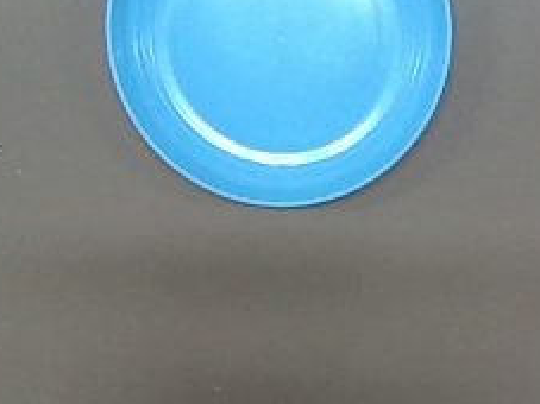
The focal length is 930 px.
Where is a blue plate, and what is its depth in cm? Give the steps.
Position in the image: (279, 3)
Opposite edges: (108, 29), (450, 29)
Apparent size = 450 - 108 = 342 px
Physical size ≈ 19.7 cm
Distance from the camera = focal length * physical size / apparent size = 930 * 19.7 / 342 = 53.6 cm
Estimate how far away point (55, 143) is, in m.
0.565
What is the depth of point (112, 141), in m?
0.565
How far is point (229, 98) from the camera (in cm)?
55.2
